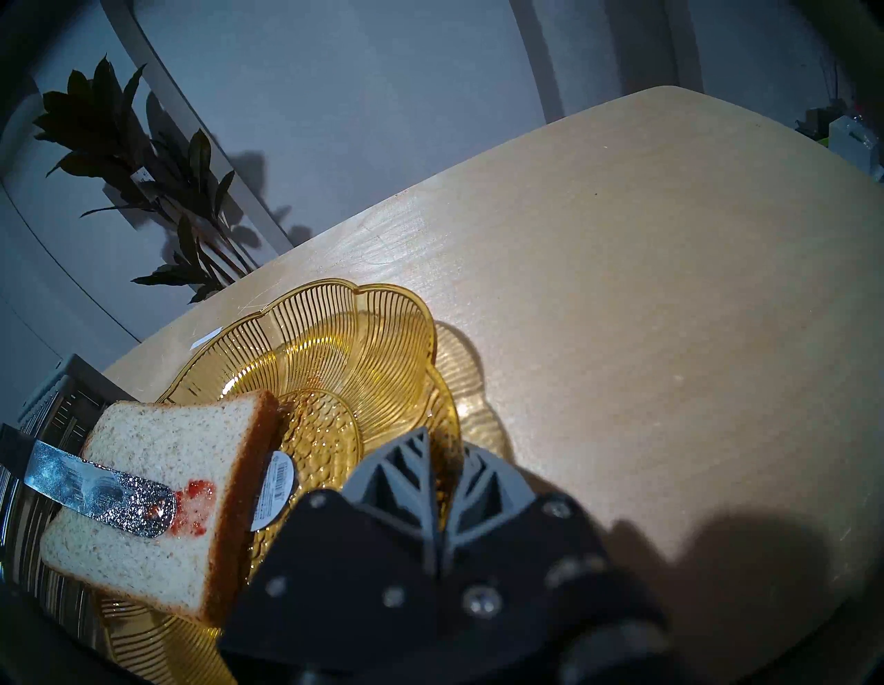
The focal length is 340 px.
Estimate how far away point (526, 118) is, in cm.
125.9
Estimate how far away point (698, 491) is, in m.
0.087
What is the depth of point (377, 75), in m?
1.228
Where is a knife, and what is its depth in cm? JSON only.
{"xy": [136, 505], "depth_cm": 13.7}
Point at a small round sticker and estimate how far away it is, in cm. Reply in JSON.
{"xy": [280, 472], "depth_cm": 15.0}
